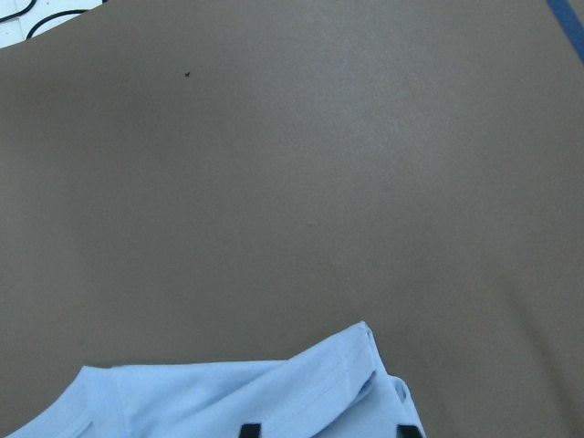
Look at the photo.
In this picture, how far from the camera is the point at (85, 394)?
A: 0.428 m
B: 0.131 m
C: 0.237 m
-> C
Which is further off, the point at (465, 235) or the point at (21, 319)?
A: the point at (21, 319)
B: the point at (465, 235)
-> A
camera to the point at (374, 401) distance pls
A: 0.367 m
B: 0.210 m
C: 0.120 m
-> B
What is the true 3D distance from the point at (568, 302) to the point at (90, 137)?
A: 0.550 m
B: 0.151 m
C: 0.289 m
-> C
